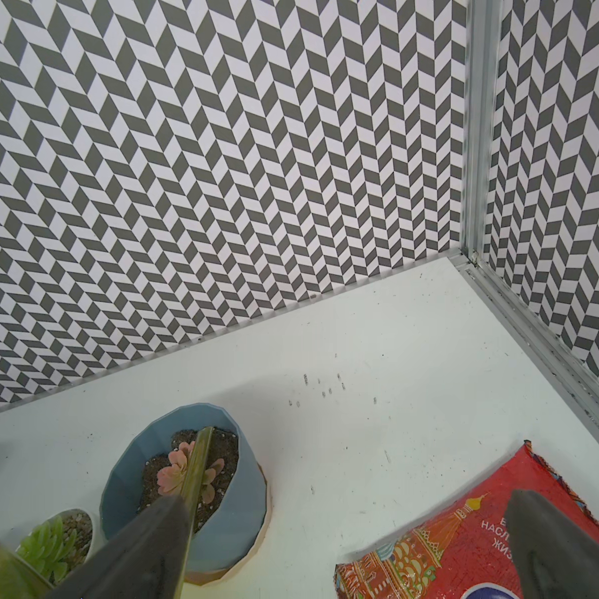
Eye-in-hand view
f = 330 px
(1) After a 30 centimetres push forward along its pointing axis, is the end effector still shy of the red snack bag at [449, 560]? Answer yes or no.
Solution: No
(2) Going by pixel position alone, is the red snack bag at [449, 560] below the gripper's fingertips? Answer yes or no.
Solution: Yes
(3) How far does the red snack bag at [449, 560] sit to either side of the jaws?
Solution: 10.7 centimetres right
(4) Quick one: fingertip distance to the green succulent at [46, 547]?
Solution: 37.3 centimetres
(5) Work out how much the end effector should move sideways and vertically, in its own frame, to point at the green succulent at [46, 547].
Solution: 26.1 centimetres left, 23.6 centimetres down
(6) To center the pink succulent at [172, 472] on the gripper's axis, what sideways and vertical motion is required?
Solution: 14.0 centimetres left, 17.5 centimetres down
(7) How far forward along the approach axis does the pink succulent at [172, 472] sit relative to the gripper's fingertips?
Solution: 15.1 centimetres
